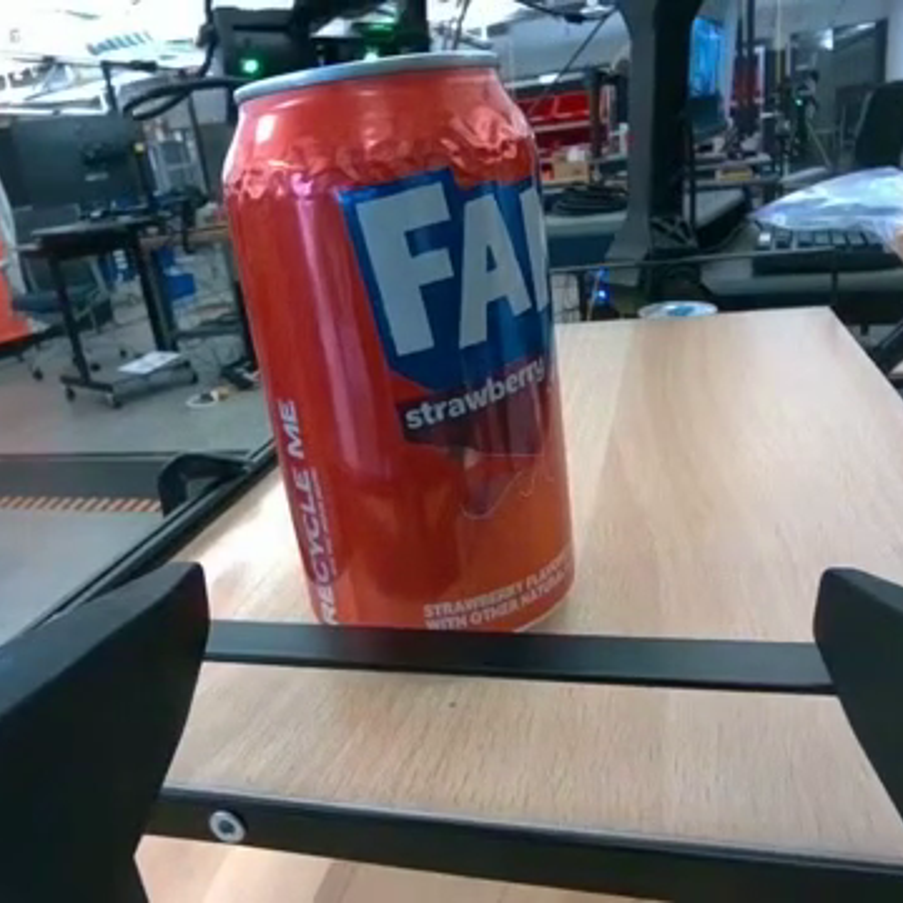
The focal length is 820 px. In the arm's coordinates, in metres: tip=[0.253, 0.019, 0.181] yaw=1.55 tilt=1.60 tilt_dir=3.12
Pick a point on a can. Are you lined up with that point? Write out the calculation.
Can: pixel (397, 339)
Going straight down, the gripper lands at: (542, 895)
Gap right in the picture ~ -0.016 m
Gap up in the picture ~ 0.056 m
Picture right, in the arm's axes = (cos(yaw), sin(yaw)) = (cos(1.55), sin(1.55)) = (0.021, 1.000)
Picture up, in the arm's axes = (-sin(yaw), cos(yaw)) = (-1.000, 0.021)
Move = gap right * picture right + gap up * picture up = -0.016 * (0.021, 1.000) + 0.056 * (-1.000, 0.021) = (-0.056, -0.015) m
New position = tip + move = (0.253, 0.019) + (-0.056, -0.015) = (0.197, 0.004) m
Length of the move = sqrt((-0.056)**2 + (-0.015)**2) = 0.058 m
Lined up (within 0.02 m)? 0.058 >= 0.02, so no
